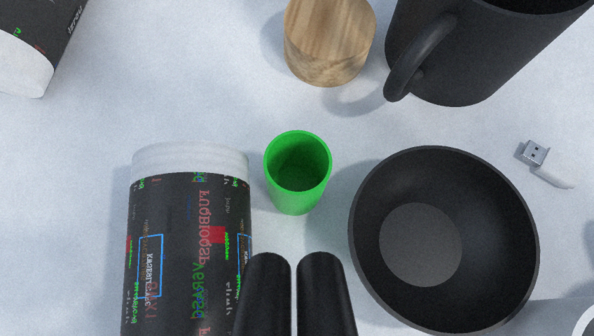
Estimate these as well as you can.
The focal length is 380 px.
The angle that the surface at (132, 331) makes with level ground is 38°.
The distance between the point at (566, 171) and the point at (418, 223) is 9 centimetres.
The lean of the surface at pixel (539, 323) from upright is 2°.
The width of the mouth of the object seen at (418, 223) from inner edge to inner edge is 9 centimetres.
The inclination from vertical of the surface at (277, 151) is 0°.
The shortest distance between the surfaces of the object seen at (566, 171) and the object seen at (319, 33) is 11 centimetres.
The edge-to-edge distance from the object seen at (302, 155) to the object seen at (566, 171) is 12 centimetres.
